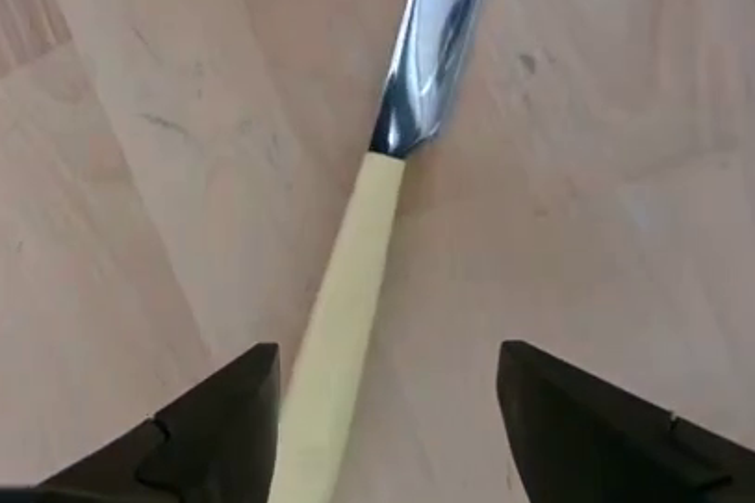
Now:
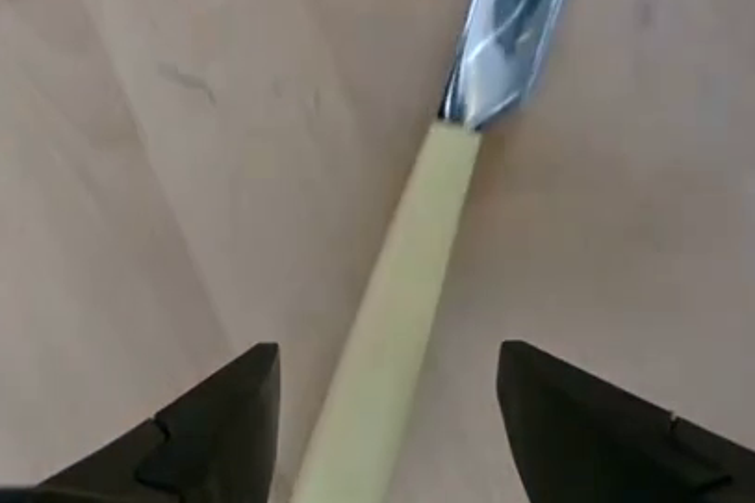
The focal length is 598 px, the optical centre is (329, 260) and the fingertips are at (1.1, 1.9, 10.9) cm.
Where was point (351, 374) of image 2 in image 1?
[306, 363]
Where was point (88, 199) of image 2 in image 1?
[84, 226]
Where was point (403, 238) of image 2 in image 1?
[344, 248]
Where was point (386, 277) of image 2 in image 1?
[332, 281]
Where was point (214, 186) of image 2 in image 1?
[190, 211]
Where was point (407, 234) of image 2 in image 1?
[347, 244]
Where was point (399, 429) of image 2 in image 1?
[350, 411]
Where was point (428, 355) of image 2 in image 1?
[371, 349]
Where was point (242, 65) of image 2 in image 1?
[211, 110]
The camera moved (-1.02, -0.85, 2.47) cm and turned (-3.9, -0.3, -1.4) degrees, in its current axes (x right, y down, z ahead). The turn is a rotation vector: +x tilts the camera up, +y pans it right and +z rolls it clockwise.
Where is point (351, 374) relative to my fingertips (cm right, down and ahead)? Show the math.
Same point in image 1: (306, 363)
Lens distortion: small
Corrected for the turn = (306, 363) rotated by (3.9, 0.3, 1.4) degrees = (307, 321)
Parallax in y = 321 - 374 = -53 px
Pixels from centre = 321 - 260 = 61 px
Depth = (focal length * move down - pixels from centre * move ahead) / parallax = (598 * (-0.85) - 61 * 2.47) / (-53) = (-508.3 - 150.67) / (-53) = -658.97 / (-53) = 12.4 cm
Right of the camera = (x - centre x) * depth / focal length = (351 - 329) * 12.4 / 598 = 0.5 cm
Down from the camera = (y - centre y) * depth / focal length = (374 - 260) * 12.4 / 598 = 2.4 cm
Offset = (right, down, depth) - fingertips = (0.5, 2.4, 12.4) - (1.1, 1.9, 10.9) = (-0.6, 0.5, 1.5) cm
Between the fingers? maybe
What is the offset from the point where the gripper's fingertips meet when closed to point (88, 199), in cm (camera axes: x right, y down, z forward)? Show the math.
Same point in image 1: (84, 226)
Lens distortion: small
Corrected for the turn = (84, 226) rotated by (3.9, 0.3, 1.4) degrees = (87, 179)
Parallax in y = 179 - 199 = -20 px
Pixels from centre = 179 - 260 = -81 px
Depth = (focal length * move down - pixels from centre * move ahead) / parallax = (598 * (-0.85) - (-81) * 2.47) / (-20) = (-508.3 - (-200.07)) / (-20) = -308.23 / (-20) = 15.4 cm
Right of the camera = (x - centre x) * depth / focal length = (88 - 329) * 15.4 / 598 = -6.2 cm
Down from the camera = (y - centre y) * depth / focal length = (199 - 260) * 15.4 / 598 = -1.6 cm
Offset = (right, down, depth) - fingertips = (-6.2, -1.6, 15.4) - (1.1, 1.9, 10.9) = (-7.3, -3.5, 4.5) cm
Between the fingers? no
